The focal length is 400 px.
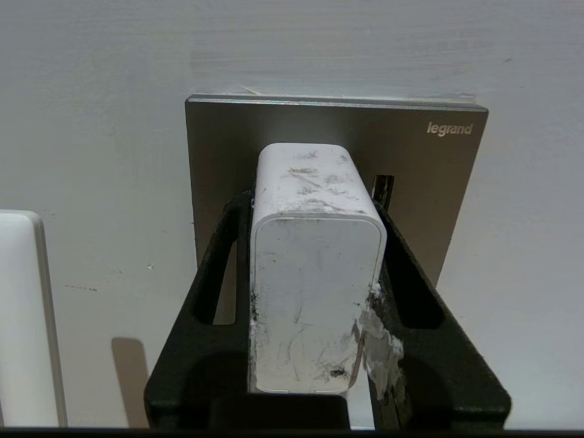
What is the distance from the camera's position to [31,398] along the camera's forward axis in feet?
0.299

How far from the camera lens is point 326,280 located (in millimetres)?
93

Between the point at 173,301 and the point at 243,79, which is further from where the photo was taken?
the point at 173,301

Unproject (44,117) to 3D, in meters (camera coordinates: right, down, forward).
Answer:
(-0.082, -0.034, 0.125)

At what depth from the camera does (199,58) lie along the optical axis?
0.119 metres

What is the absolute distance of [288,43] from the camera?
0.119m

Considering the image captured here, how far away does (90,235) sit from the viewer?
5.69 inches

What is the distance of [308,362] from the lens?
0.340 feet

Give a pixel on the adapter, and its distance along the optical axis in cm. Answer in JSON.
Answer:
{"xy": [316, 267], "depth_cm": 9.1}

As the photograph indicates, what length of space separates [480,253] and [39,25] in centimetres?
16.9

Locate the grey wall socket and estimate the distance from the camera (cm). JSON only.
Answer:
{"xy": [424, 158], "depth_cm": 12.5}

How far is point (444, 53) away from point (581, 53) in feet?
0.135

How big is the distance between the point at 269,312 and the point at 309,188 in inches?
1.26

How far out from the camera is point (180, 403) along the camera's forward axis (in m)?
0.062

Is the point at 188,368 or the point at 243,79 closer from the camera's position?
the point at 188,368

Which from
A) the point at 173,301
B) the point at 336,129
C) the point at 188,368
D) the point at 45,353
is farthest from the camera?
the point at 173,301

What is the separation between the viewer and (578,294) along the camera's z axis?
0.541 ft

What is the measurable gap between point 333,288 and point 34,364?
0.074 meters

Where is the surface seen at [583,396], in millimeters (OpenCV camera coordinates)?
(138, 85, 194)
